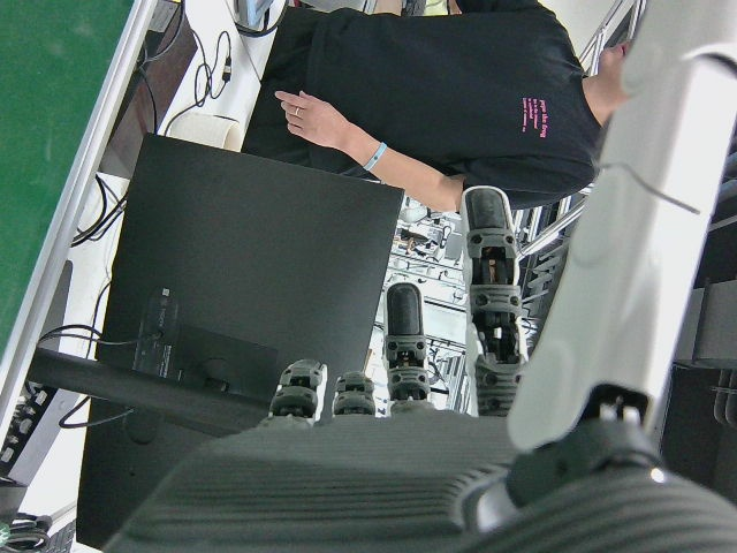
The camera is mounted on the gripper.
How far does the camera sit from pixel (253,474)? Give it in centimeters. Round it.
8

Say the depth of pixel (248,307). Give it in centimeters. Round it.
61

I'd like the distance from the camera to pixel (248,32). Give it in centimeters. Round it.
106

